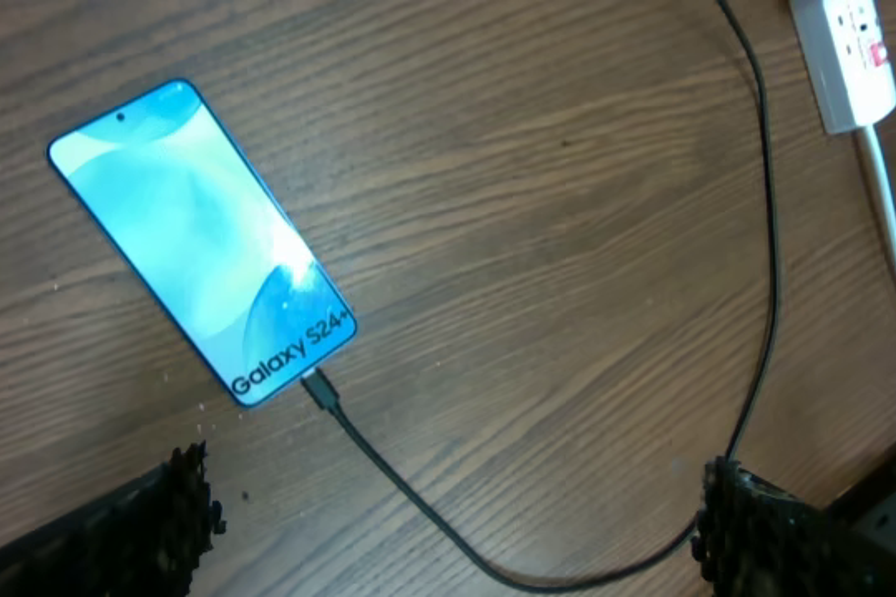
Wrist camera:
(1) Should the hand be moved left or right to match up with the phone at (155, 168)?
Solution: Left, judging by the image.
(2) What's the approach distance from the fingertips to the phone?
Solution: The phone: 19.1 centimeters.
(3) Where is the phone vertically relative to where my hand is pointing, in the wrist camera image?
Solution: A correction of 1.5 centimeters up.
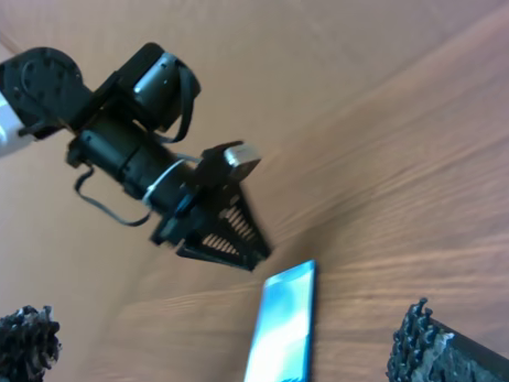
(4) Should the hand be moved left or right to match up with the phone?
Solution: Right, judging by the image.
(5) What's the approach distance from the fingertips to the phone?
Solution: The phone: 18.6 centimeters.
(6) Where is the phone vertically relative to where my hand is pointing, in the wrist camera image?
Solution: A correction of 21.4 centimeters down.
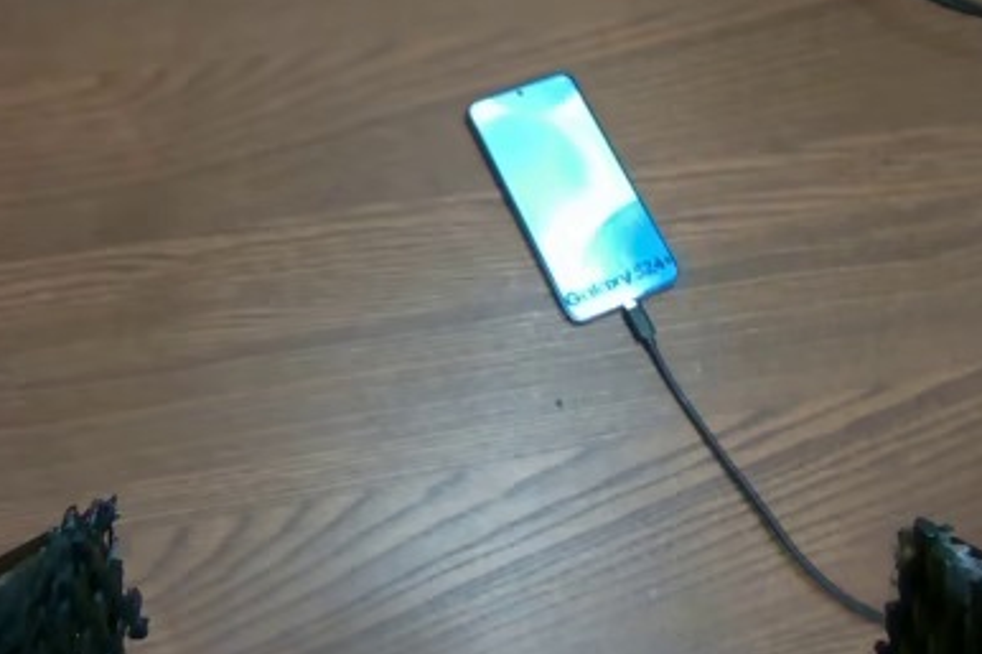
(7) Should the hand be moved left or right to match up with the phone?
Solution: Right, judging by the image.
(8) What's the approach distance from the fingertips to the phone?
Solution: The phone: 38.4 centimeters.
